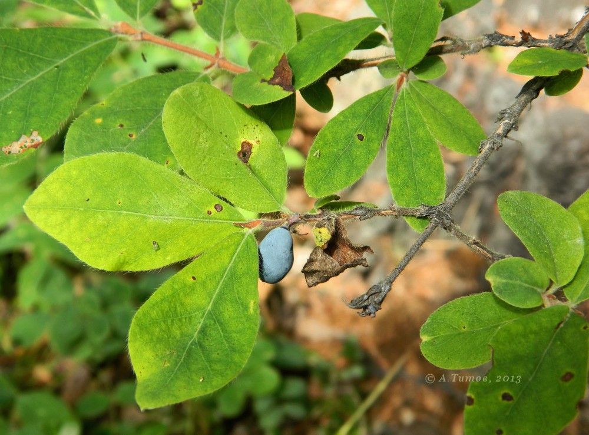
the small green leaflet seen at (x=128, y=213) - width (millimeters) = 21
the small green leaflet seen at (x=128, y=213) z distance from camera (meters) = 0.131
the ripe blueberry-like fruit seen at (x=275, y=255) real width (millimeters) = 7
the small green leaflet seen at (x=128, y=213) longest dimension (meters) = 0.040
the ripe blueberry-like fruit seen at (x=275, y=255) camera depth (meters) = 0.136
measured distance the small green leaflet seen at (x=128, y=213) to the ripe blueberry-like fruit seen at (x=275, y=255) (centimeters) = 2.9
